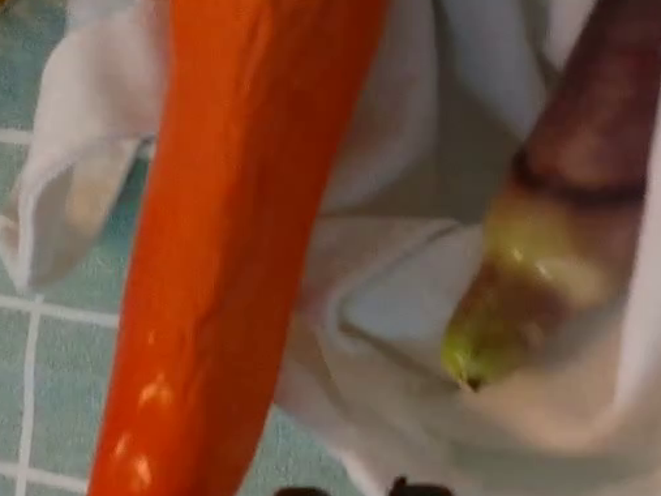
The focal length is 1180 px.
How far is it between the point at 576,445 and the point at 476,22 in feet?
0.30

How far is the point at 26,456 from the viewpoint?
29.5 centimetres

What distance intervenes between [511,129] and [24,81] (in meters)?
0.13

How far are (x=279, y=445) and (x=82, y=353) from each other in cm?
5.6

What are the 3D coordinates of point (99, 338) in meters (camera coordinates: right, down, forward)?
(-0.057, 0.022, 0.289)

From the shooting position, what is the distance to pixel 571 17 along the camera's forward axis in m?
0.24

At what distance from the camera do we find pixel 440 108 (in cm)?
24.9

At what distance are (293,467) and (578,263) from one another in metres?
0.09

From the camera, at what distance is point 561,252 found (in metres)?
0.22

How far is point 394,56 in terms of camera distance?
0.778ft

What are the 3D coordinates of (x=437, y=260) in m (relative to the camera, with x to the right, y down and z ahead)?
(0.021, 0.002, 0.232)

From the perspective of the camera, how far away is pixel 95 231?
28.0cm

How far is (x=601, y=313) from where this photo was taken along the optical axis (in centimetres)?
21.8

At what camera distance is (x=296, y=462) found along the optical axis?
0.27 meters

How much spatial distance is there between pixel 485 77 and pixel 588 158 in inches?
1.55

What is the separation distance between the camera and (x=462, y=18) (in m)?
0.25

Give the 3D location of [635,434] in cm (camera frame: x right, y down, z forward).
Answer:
(5.2, 3.2, 20.3)

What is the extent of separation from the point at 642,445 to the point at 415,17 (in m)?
0.10
